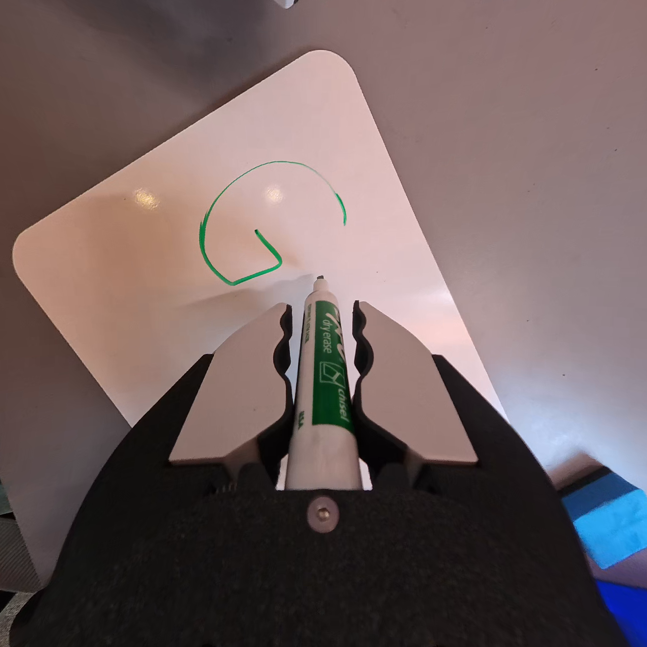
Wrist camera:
Prompt: Say how far the point at 184,178 is from the point at 628,465.
1: 3589 millimetres 2: 775 millimetres 3: 1667 millimetres 4: 360 millimetres
Response: 4

Prompt: Say how far the point at 19,64 is from the point at 410,304.
1: 257 millimetres 2: 547 millimetres
Response: 1

Prompt: Say how far the point at 124,57 is from the point at 290,158.
1: 28 millimetres 2: 15 millimetres 3: 54 millimetres 4: 102 millimetres
Response: 4

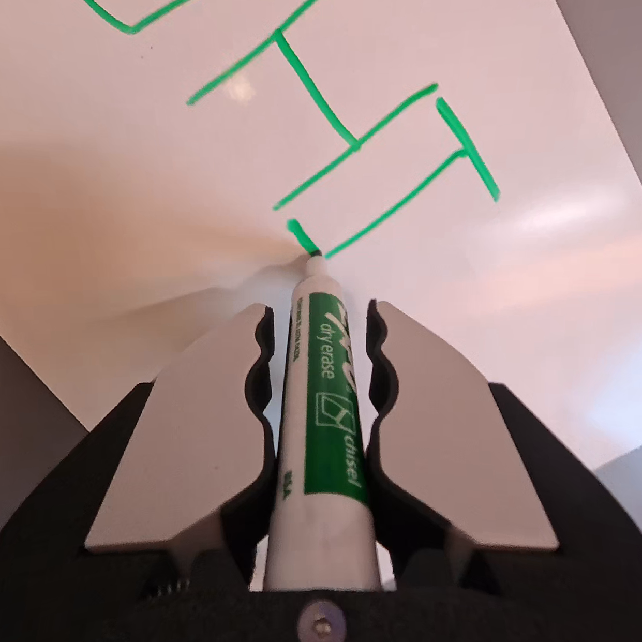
Prompt: Say how far the point at 615,82 is from the point at 115,412.
1: 26 millimetres 2: 50 millimetres 3: 183 millimetres 4: 96 millimetres
Response: 3

Prompt: Say how far the point at 304,0 is from the point at 220,94.
1: 40 millimetres 2: 117 millimetres 3: 200 millimetres 4: 68 millimetres
Response: 1

Prompt: Say how far the point at 336,250 is from the point at 147,109.
1: 81 millimetres 2: 179 millimetres 3: 37 millimetres
Response: 1

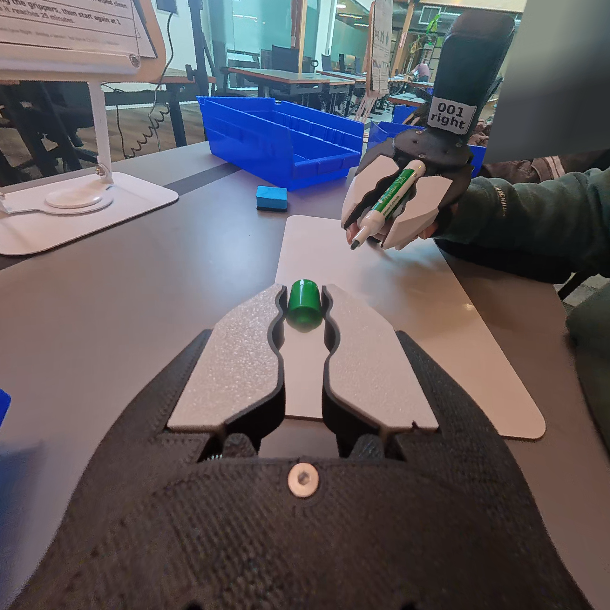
Prompt: Say how far the point at 57,318 is from the point at 460,203.
1: 211 millimetres 2: 424 millimetres 3: 854 millimetres
Response: 2

Prompt: Say how far the point at 433,269 is from the point at 33,169.
1: 5236 millimetres 2: 2805 millimetres
Response: 2

Prompt: Say how far the point at 87,132 is from the point at 478,78.
1: 1705 millimetres 2: 3686 millimetres 3: 2507 millimetres
Response: 2

